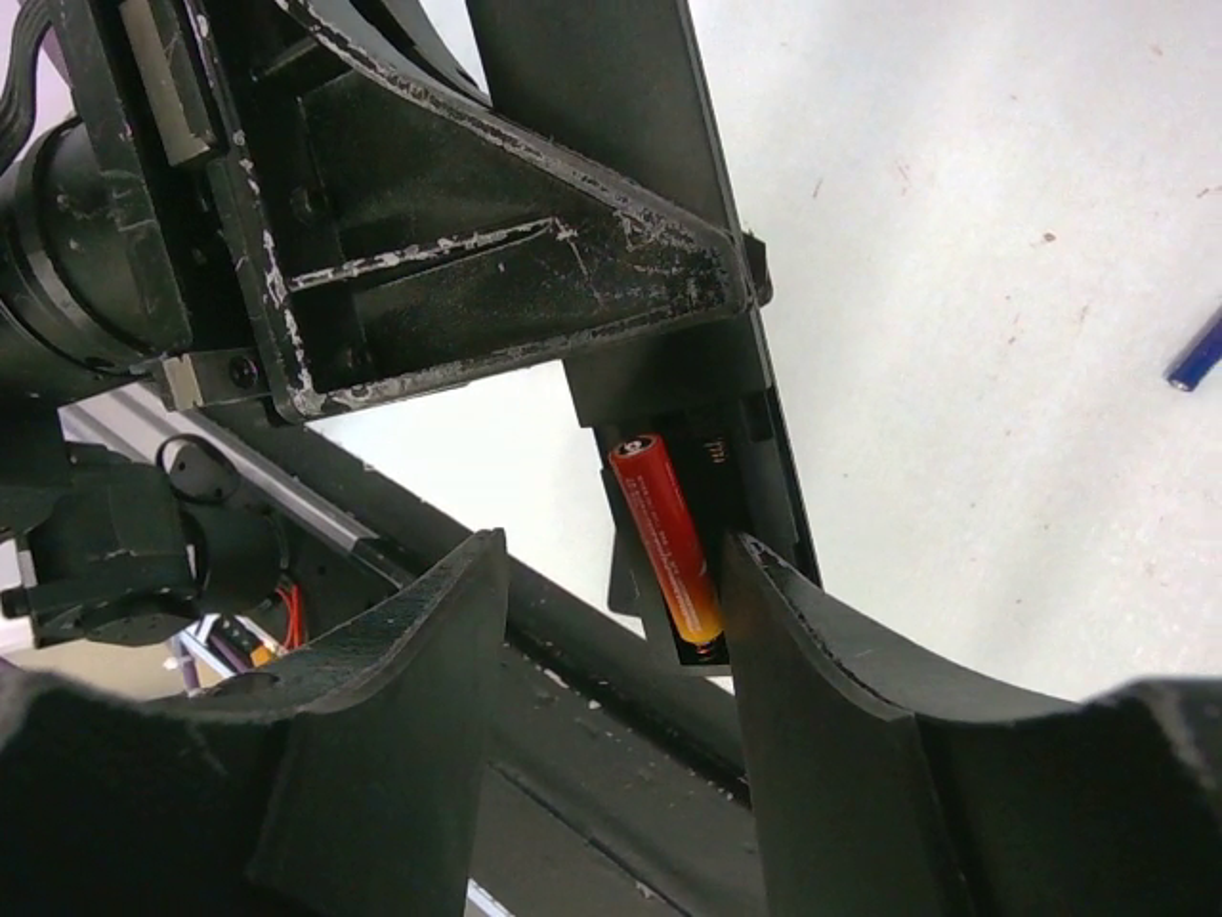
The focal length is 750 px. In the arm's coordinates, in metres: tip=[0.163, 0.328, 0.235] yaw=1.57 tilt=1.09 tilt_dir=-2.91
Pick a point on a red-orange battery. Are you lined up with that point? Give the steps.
Red-orange battery: at (642, 467)
Going straight down, the gripper lands at: (614, 547)
Offset right in the image ≈ 0.012 m
Offset up in the image ≈ 0.014 m
Image right, in the arm's axes = (cos(yaw), sin(yaw)) = (cos(1.57), sin(1.57)) = (0.001, 1.000)
Image up, in the arm's axes = (-sin(yaw), cos(yaw)) = (-1.000, 0.001)
Move = offset right × image right + offset up × image up = 0.012 × (0.001, 1.000) + 0.014 × (-1.000, 0.001) = (-0.014, 0.012) m
Target = tip + move = (0.163, 0.328) + (-0.014, 0.012) = (0.149, 0.340) m
Length of the move = √((-0.014)² + 0.012²) = 0.018 m
Lined up (within 0.02 m)? 0.018 < 0.02, so yes
